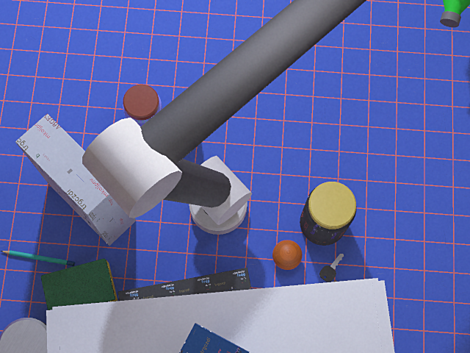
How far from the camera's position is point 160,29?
4.551ft

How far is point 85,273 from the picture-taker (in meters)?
1.225

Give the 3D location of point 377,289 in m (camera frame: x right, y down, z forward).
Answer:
(0.166, 0.132, 0.915)

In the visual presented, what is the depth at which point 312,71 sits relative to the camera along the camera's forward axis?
4.485 feet

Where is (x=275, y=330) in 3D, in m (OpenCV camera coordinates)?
(0.047, 0.177, 0.901)

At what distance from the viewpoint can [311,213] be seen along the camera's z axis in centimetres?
116.9

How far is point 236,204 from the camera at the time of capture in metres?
1.177

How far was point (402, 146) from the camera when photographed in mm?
1330

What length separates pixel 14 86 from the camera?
1353 mm

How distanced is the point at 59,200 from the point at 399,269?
56.9cm

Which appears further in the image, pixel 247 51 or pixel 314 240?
pixel 314 240

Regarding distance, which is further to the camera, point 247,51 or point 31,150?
point 31,150

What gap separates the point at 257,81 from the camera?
2.805 feet

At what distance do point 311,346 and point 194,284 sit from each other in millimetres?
314

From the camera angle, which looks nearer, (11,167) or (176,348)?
(176,348)

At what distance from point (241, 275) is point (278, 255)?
85 mm

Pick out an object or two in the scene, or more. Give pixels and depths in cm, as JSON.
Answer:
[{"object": "ball", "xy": [287, 254], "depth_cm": 122.7}, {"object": "sponge", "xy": [79, 284], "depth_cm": 121.9}]

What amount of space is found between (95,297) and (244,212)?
0.269m
